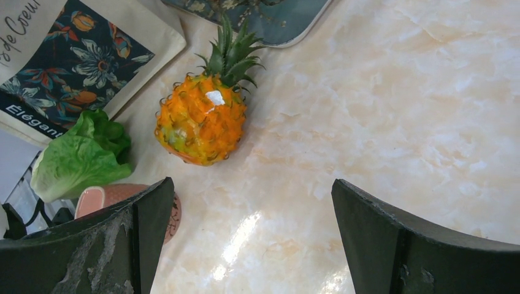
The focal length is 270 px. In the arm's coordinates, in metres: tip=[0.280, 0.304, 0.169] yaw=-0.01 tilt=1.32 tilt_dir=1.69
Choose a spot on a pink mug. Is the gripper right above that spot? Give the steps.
Pink mug: pixel (98, 197)
Going straight down, the gripper lands at: (321, 222)
Error right in the image ≈ -0.221 m
Error up in the image ≈ 0.027 m
Image right, in the arm's axes = (cos(yaw), sin(yaw)) = (cos(-0.01), sin(-0.01)) = (1.000, -0.010)
Image up, in the arm's axes = (-sin(yaw), cos(yaw)) = (0.010, 1.000)
Move = error right × image right + error up × image up = -0.221 × (1.000, -0.010) + 0.027 × (0.010, 1.000) = (-0.221, 0.029) m
New position = tip + move = (0.280, 0.304) + (-0.221, 0.029) = (0.059, 0.333) m
Distance to move = √((-0.221)² + 0.029²) = 0.223 m
Lined up (within 0.02 m)? 0.223 ≥ 0.02, so no
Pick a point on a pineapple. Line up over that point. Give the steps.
Pineapple: pixel (201, 116)
Going straight down, the gripper lands at: (321, 222)
Error right in the image ≈ -0.097 m
Error up in the image ≈ 0.104 m
Image right, in the arm's axes = (cos(yaw), sin(yaw)) = (cos(-0.01), sin(-0.01)) = (1.000, -0.010)
Image up, in the arm's axes = (-sin(yaw), cos(yaw)) = (0.010, 1.000)
Move = error right × image right + error up × image up = -0.097 × (1.000, -0.010) + 0.104 × (0.010, 1.000) = (-0.096, 0.105) m
New position = tip + move = (0.280, 0.304) + (-0.096, 0.105) = (0.184, 0.409) m
Distance to move = √((-0.096)² + 0.105²) = 0.142 m
Lined up to begin with (within 0.02 m)? 0.142 ≥ 0.02, so no
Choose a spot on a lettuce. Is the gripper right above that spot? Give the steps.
Lettuce: pixel (78, 165)
Going straight down, the gripper lands at: (321, 222)
Error right in the image ≈ -0.336 m
Error up in the image ≈ 0.094 m
Image right, in the arm's axes = (cos(yaw), sin(yaw)) = (cos(-0.01), sin(-0.01)) = (1.000, -0.010)
Image up, in the arm's axes = (-sin(yaw), cos(yaw)) = (0.010, 1.000)
Move = error right × image right + error up × image up = -0.336 × (1.000, -0.010) + 0.094 × (0.010, 1.000) = (-0.335, 0.097) m
New position = tip + move = (0.280, 0.304) + (-0.335, 0.097) = (-0.055, 0.401) m
Distance to move = √((-0.335)² + 0.097²) = 0.349 m
Lined up (within 0.02 m)? 0.349 ≥ 0.02, so no
